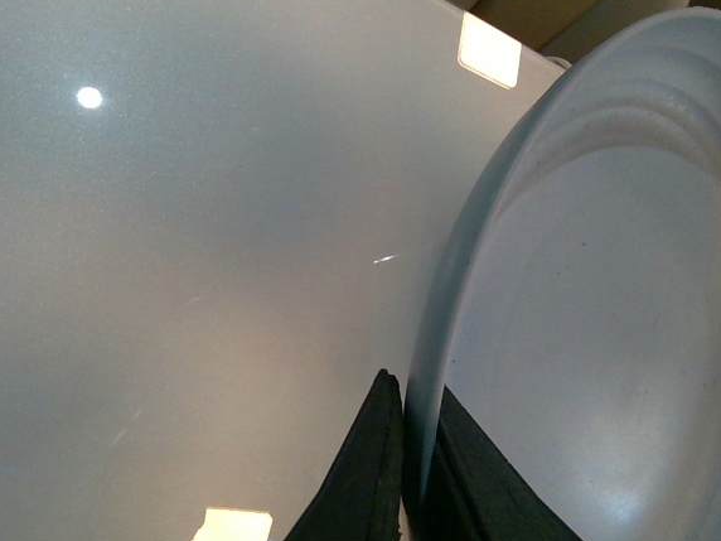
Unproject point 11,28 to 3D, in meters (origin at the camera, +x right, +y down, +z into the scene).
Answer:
(-0.263, -0.183, 0.378)

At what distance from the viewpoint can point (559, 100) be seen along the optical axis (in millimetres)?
89

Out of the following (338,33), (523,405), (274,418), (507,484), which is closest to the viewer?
(507,484)

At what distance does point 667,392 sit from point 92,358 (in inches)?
14.06

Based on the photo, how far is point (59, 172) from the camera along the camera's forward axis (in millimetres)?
373

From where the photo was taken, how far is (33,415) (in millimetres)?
340

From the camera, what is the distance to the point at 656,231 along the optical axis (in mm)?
152

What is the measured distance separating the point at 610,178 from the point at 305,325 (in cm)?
32.7

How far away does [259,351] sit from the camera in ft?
1.364

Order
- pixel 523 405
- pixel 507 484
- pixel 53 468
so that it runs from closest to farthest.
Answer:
pixel 507 484
pixel 523 405
pixel 53 468

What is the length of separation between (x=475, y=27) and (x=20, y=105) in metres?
0.474

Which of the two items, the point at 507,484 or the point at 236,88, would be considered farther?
the point at 236,88

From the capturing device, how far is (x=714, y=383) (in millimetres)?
176

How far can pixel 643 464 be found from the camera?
0.516 ft

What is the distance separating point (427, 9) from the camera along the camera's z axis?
1.844ft

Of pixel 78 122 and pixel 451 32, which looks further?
pixel 451 32

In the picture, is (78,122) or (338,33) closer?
(78,122)

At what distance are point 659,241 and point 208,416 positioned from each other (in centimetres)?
34.0

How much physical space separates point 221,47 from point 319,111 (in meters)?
0.103

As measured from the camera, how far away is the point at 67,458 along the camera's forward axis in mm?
345

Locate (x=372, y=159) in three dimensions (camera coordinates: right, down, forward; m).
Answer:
(0.012, -0.109, 0.495)

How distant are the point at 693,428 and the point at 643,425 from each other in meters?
0.031

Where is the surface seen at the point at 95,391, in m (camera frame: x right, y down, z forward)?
(-0.192, 0.088, 0.359)
